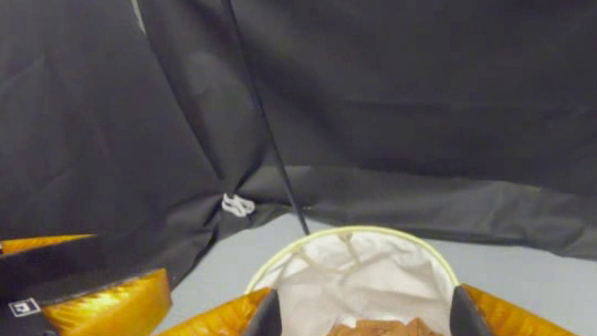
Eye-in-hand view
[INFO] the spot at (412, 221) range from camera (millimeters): 979
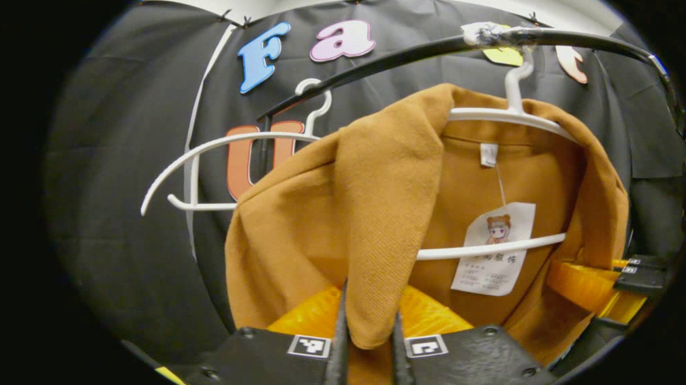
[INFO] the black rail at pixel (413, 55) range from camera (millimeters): 140
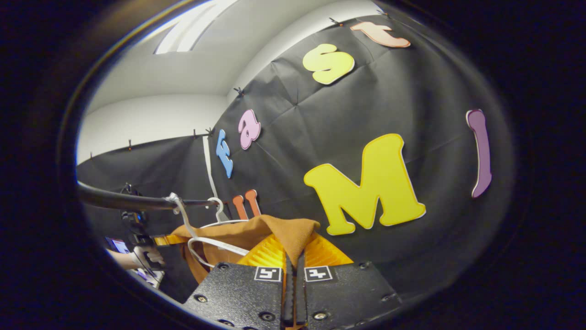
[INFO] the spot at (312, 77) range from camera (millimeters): 491
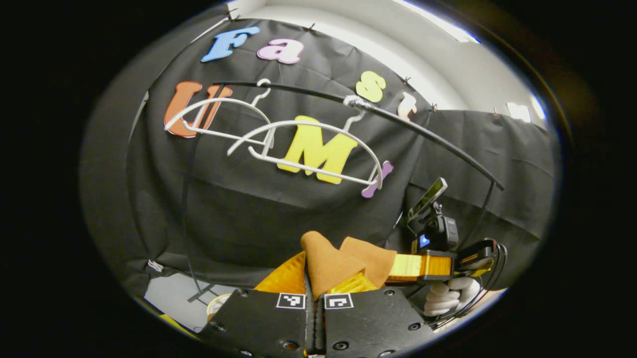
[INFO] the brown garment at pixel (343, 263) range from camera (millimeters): 101
